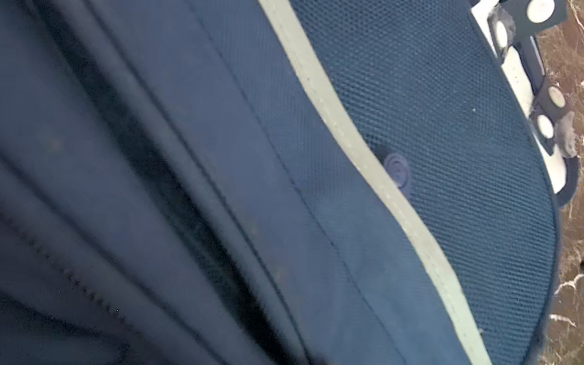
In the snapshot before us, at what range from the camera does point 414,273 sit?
115mm

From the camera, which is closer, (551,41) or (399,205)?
(399,205)

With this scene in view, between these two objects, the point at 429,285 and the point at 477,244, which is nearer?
the point at 429,285

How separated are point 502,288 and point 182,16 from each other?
147mm

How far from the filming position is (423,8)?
0.147 meters

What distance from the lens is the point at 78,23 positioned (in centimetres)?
6.3

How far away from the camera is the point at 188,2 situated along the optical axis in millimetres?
77

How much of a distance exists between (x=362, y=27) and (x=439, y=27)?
0.047 meters

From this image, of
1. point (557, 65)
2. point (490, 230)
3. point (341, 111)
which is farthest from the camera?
point (557, 65)

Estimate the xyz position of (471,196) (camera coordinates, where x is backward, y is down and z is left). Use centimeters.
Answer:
(-15.0, 0.5, -7.0)

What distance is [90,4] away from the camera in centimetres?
6.5

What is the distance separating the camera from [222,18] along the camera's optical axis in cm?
8.3

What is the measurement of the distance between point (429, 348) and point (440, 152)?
6.4 centimetres

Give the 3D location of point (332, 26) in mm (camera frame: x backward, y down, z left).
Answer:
(-116, -44, -12)

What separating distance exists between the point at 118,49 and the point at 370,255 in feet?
0.254

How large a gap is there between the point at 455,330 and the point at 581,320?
506 millimetres

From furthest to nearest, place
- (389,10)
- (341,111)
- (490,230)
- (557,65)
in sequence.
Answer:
1. (557,65)
2. (490,230)
3. (389,10)
4. (341,111)

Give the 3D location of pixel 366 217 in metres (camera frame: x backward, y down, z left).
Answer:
(-0.107, 0.009, -0.020)

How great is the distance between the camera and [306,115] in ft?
0.316

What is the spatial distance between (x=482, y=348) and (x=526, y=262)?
0.051m

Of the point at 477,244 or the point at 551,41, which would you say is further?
the point at 551,41

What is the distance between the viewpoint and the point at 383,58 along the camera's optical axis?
12.9cm

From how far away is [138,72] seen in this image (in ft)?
0.223
